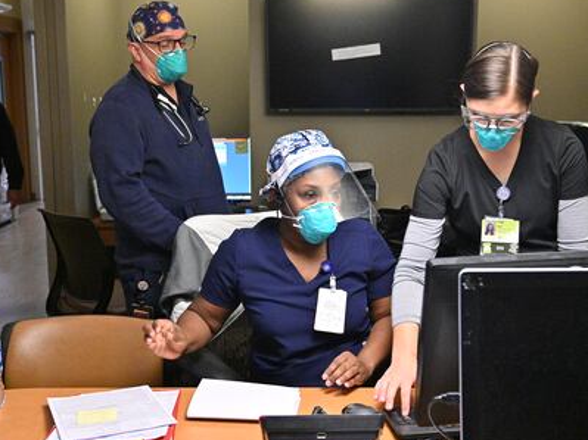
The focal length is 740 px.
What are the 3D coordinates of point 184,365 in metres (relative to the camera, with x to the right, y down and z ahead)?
(-0.29, 0.39, 1.98)

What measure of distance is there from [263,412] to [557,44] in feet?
12.4

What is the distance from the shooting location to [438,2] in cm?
404

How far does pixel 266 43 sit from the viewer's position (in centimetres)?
411

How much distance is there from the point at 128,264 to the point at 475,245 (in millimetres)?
1219

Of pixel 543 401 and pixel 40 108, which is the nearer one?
pixel 543 401

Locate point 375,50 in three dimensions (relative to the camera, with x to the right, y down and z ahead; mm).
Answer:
(454, -949, 4123)

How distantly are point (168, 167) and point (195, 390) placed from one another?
1.00m

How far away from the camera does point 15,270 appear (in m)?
6.01

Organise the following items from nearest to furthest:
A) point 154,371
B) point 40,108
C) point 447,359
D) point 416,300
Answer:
point 447,359, point 416,300, point 154,371, point 40,108

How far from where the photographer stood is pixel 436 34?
4.08 m

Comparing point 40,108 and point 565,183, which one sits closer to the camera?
point 565,183

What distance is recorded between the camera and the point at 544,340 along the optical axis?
0.99 metres

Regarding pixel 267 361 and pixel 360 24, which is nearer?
pixel 267 361

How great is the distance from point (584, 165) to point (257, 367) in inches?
39.8

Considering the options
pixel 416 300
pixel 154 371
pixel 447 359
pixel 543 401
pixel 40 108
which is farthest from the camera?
pixel 40 108

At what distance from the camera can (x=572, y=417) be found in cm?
100

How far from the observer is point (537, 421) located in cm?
100

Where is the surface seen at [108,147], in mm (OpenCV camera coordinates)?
(-614, -239, 2457)

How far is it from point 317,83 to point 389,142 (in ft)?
1.77

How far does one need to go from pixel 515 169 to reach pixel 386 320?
0.52 metres

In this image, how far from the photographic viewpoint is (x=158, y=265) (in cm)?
253

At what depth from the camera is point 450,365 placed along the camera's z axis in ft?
4.31
